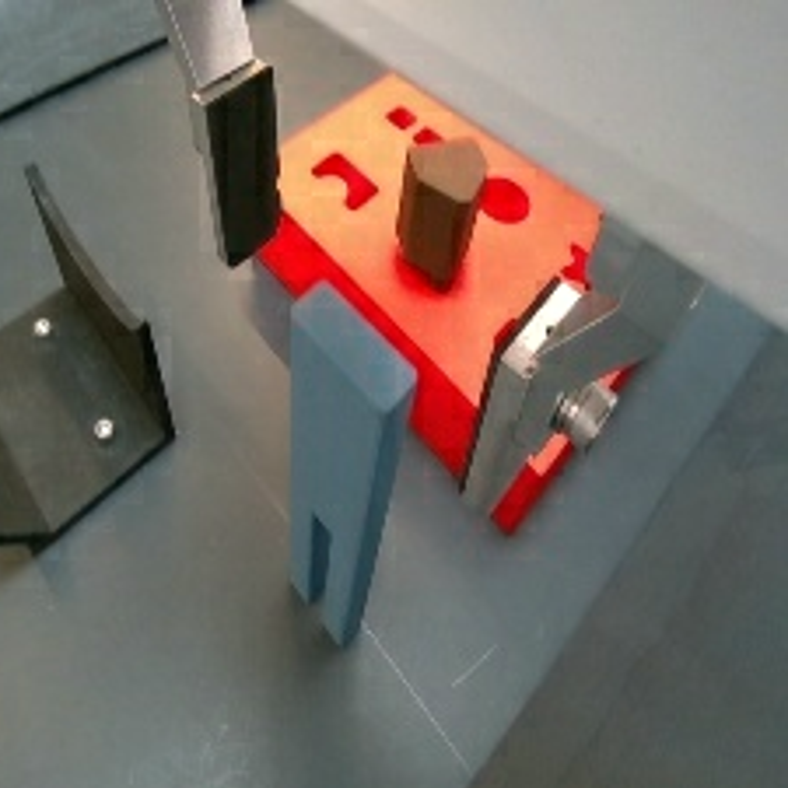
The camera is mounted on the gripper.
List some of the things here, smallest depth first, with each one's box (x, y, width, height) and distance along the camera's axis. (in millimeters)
1. blue plastic block: [291, 284, 126, 360]; 158 mm
2. brown peg: [396, 137, 91, 154]; 273 mm
3. red shape sorter board: [259, 74, 340, 458]; 367 mm

